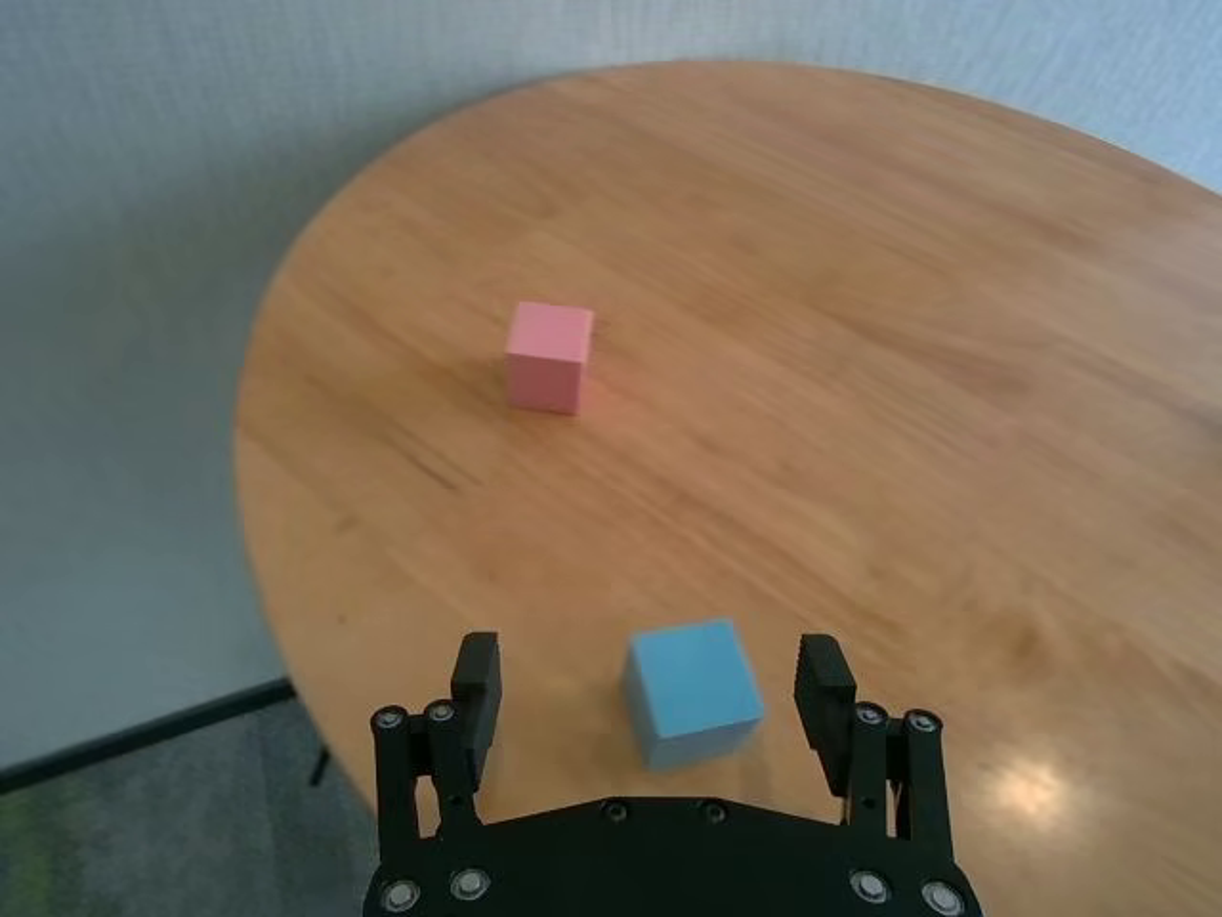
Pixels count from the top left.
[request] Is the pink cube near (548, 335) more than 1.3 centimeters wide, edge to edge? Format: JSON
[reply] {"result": true}
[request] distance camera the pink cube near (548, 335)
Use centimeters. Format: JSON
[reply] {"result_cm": 28.9}
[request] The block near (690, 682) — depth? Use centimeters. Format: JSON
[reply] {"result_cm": 20.2}
